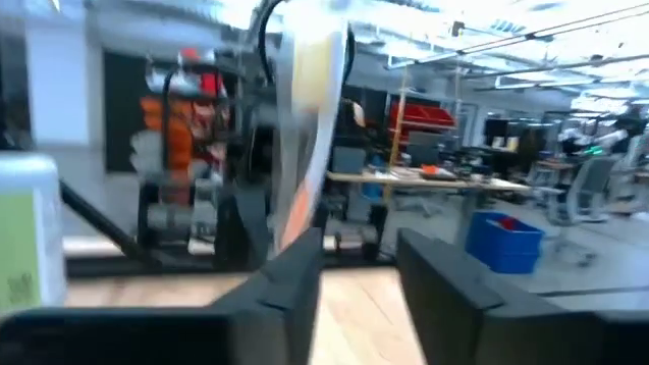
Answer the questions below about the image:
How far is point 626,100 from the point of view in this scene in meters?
4.753

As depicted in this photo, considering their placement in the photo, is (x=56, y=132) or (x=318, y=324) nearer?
(x=318, y=324)

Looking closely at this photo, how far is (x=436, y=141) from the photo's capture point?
4.087 metres

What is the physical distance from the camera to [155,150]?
2.391m

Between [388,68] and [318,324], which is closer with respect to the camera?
[318,324]

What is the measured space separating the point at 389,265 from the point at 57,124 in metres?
5.143

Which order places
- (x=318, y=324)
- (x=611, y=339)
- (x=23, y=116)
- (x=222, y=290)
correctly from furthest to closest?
(x=23, y=116) > (x=222, y=290) > (x=318, y=324) > (x=611, y=339)

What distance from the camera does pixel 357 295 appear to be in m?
0.602

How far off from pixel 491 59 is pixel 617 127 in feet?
6.638

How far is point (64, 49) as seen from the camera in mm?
4097

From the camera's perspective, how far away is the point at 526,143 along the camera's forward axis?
4.622 metres

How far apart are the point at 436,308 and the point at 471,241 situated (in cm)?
318.4

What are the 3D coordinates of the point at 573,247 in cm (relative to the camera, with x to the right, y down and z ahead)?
(252.8, 65.8, 328.7)

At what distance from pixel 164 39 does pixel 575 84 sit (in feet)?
19.408

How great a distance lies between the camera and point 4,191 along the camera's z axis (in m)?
0.405

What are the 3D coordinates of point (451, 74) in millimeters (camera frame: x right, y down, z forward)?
(2019, -1703, 5183)

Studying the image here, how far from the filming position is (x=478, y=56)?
5.084 m

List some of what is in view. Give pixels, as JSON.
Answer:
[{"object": "blurred wrapper", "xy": [309, 132]}]
